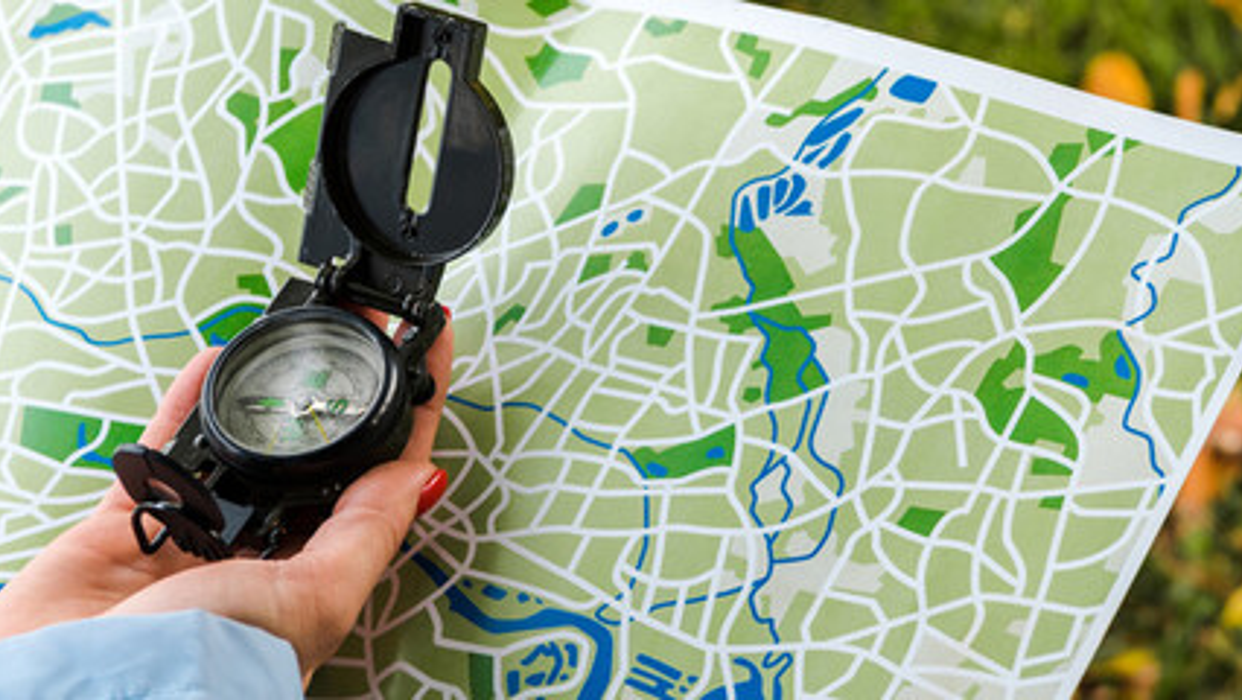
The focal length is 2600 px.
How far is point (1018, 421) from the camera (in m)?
0.715
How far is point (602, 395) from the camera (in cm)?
72.6
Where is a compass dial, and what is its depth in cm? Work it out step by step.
Position in the image: (298, 386)
Endpoints: (217, 418), (380, 357)
Size in the image = sqrt((380 - 217)^2 + (418 - 357)^2) = 174 px
Actual size ≈ 4.6 cm
Distance from the camera = focal length * actual size / size in the image = 2600 * 4.6 / 174 = 68.7 cm
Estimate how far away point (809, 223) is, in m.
0.735
